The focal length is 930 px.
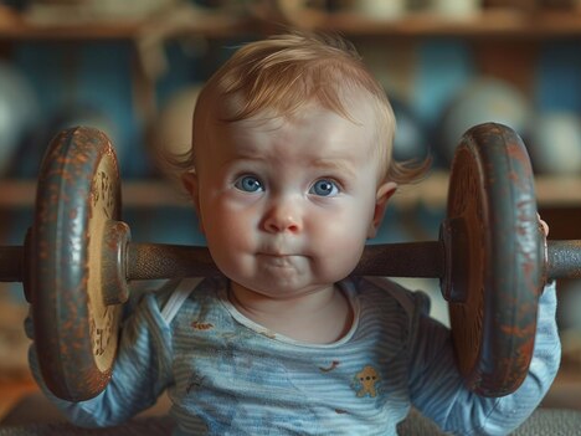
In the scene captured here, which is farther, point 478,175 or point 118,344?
point 118,344

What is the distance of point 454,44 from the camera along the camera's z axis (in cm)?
255

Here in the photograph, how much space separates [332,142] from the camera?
2.63 ft

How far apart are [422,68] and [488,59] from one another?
18 centimetres

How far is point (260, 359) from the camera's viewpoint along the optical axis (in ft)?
2.83

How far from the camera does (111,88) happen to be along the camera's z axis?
8.32ft

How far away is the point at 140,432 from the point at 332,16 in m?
1.40

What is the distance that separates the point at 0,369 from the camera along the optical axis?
225 cm

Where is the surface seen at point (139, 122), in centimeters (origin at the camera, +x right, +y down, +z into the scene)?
(-40, -25, 247)

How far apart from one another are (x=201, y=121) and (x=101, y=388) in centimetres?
26

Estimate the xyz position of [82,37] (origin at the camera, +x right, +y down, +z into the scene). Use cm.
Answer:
(-52, -45, 233)

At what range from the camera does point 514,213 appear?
700mm

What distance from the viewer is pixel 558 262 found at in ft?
2.60

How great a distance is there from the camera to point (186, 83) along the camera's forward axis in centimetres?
251

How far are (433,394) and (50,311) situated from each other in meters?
0.39

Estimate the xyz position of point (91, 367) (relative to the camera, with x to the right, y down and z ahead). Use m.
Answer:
(-0.16, 0.12, 0.76)

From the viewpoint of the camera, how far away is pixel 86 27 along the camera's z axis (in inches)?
87.8

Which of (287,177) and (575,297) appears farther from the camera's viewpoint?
(575,297)

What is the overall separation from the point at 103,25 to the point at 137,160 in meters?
0.37

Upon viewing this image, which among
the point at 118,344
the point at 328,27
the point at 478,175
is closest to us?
the point at 478,175

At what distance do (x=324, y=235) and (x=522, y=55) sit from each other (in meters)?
1.90

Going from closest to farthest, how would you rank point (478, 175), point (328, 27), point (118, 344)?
point (478, 175)
point (118, 344)
point (328, 27)
